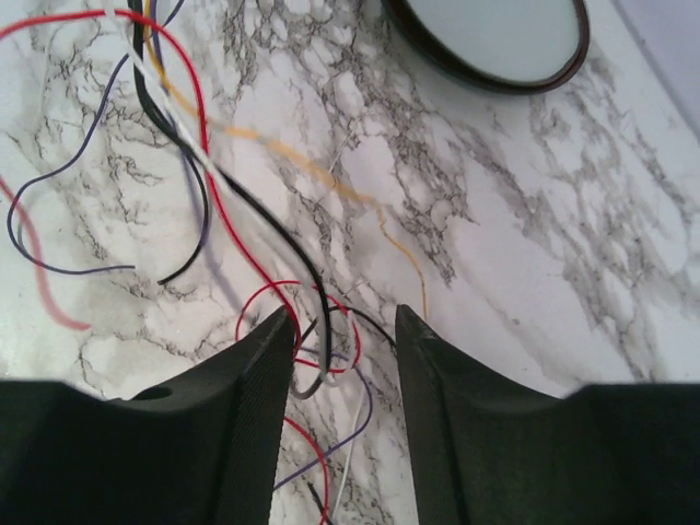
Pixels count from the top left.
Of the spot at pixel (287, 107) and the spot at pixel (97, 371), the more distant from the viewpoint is the spot at pixel (287, 107).
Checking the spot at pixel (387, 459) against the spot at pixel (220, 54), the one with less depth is the spot at pixel (387, 459).
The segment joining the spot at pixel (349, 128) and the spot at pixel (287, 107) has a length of 1.9 in.
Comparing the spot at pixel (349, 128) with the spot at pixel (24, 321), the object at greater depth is the spot at pixel (349, 128).
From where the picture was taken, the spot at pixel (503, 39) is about 14.1 in away.
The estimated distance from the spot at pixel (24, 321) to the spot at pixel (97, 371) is 1.9 in.
